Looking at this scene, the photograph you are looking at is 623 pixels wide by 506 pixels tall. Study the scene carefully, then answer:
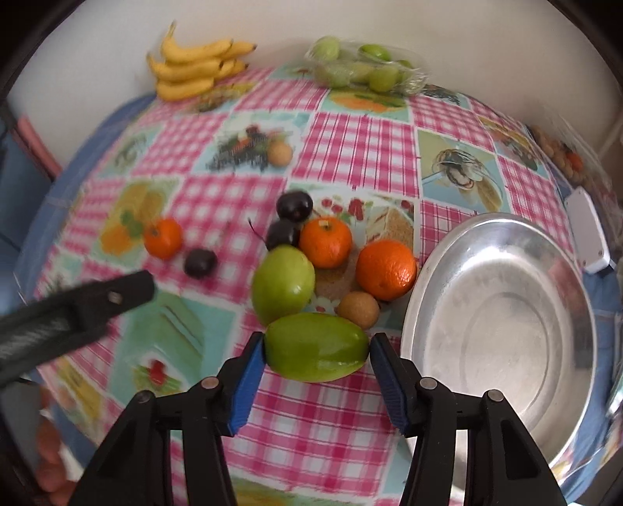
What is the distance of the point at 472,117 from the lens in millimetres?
262

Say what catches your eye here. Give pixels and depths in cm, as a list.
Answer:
- bagged green fruits (362, 70): 24.6 cm

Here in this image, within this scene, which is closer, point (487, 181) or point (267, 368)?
point (267, 368)

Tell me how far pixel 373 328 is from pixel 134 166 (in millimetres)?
377

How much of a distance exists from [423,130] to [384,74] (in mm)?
112

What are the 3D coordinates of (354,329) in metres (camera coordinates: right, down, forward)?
(0.019, 0.028, 0.117)

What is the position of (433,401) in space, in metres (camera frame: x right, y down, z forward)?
(0.040, 0.043, 0.065)

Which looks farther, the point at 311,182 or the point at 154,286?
the point at 311,182

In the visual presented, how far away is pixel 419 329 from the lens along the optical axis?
130 millimetres

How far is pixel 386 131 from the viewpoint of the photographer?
237 millimetres

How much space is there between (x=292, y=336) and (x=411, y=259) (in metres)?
0.088

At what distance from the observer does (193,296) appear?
17.6cm

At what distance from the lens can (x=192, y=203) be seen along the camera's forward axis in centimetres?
21.2

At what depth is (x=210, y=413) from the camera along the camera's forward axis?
6.2 centimetres

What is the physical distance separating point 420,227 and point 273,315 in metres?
0.140

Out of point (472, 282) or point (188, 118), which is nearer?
point (472, 282)

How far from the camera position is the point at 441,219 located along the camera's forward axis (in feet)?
0.627

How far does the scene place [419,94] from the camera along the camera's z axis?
0.931ft
